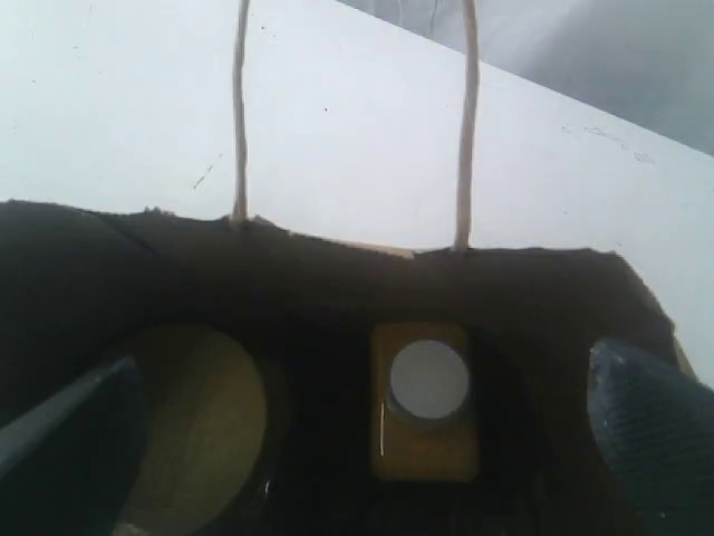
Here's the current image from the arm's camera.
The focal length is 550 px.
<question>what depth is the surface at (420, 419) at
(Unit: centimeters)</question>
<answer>roughly 24.8 cm</answer>
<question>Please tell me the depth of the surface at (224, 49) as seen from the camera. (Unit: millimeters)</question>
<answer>roughly 571 mm</answer>
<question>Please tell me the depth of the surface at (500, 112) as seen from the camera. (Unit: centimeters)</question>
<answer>roughly 53.4 cm</answer>
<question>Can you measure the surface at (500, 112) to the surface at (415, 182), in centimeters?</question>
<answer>roughly 11.9 cm</answer>
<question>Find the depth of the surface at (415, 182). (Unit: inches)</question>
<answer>roughly 19.4 in</answer>
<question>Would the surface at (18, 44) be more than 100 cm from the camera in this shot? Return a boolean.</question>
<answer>false</answer>
